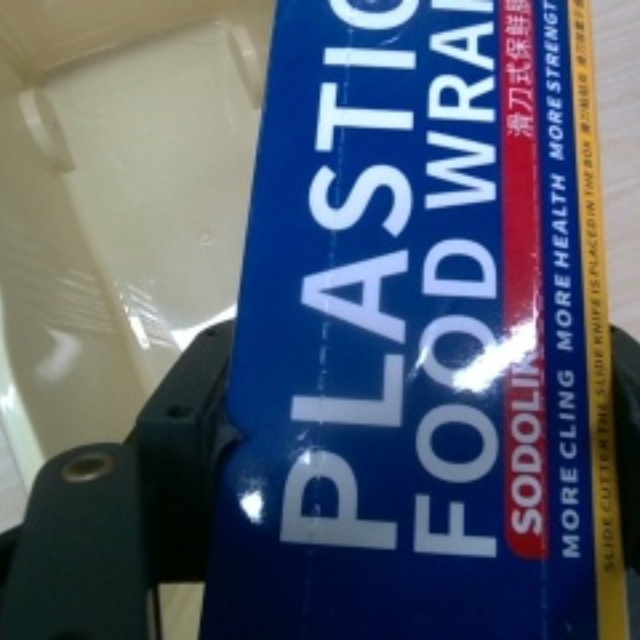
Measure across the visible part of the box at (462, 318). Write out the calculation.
True size ≈ 5.4 cm
Edges: (239, 320), (607, 317)
Apparent size = √((607 − 239)² + (320 − 317)²) = 368 px
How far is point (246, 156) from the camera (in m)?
0.380
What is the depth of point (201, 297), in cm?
36.7
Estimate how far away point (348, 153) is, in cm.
9.3
